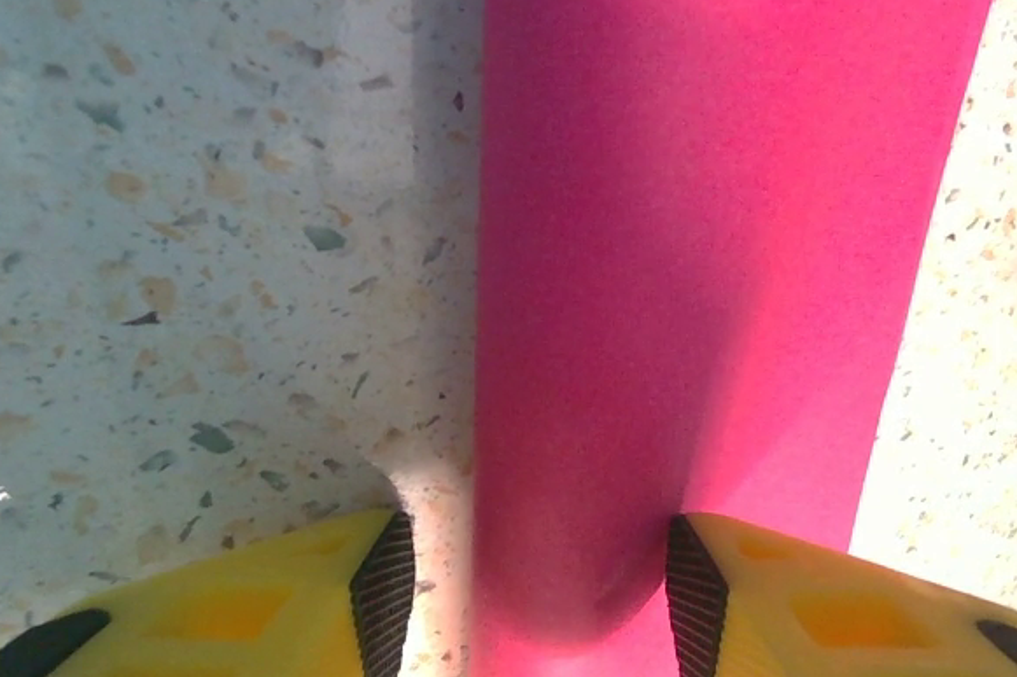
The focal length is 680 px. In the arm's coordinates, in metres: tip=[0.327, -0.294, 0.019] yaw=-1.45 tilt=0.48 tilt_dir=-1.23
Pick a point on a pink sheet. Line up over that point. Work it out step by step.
Pink sheet: at (730, 55)
Going straight down, the gripper lands at: (529, 526)
Gap right in the image ~ 0.027 m
Gap up in the image ~ 0.062 m
Image right, in the arm's axes = (cos(yaw), sin(yaw)) = (cos(-1.45), sin(-1.45)) = (0.121, -0.993)
Image up, in the arm's axes = (-sin(yaw), cos(yaw)) = (0.993, 0.121)
Move = gap right * image right + gap up * image up = 0.027 * (0.121, -0.993) + 0.062 * (0.993, 0.121) = (0.065, -0.019) m
New position = tip + move = (0.327, -0.294) + (0.065, -0.019) = (0.392, -0.313) m
Length of the move = sqrt(0.065**2 + (-0.019)**2) = 0.068 m
Lined up before the move (within 0.02 m)? 0.068 >= 0.02, so no
